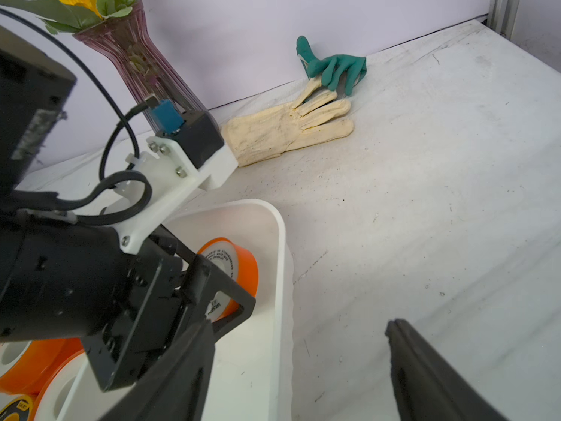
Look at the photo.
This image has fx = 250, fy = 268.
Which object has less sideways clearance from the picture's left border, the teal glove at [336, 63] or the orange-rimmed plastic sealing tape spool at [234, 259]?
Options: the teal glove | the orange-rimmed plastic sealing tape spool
the orange-rimmed plastic sealing tape spool
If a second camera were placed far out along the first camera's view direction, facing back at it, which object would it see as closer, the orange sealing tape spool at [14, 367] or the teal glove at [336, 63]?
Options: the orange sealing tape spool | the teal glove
the teal glove
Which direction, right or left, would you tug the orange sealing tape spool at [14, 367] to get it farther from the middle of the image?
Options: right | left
left
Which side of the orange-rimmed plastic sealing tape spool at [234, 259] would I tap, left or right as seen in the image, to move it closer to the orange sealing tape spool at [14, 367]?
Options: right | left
right
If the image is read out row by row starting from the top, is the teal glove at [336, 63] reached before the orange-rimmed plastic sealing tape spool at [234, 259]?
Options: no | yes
yes
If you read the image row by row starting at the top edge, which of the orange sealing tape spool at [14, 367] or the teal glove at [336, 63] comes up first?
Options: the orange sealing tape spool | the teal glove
the teal glove
